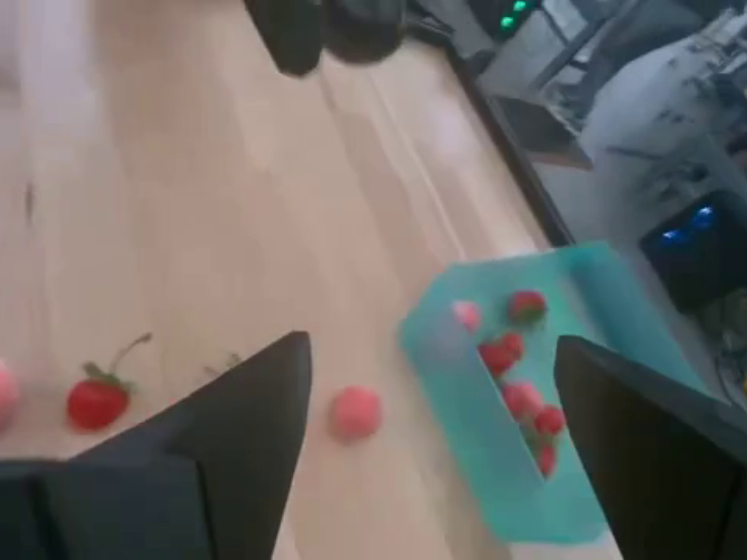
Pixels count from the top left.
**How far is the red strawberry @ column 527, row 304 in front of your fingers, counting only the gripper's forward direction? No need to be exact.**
about 0.31m

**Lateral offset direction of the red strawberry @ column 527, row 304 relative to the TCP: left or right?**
right

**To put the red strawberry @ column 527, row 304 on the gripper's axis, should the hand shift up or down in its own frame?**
down

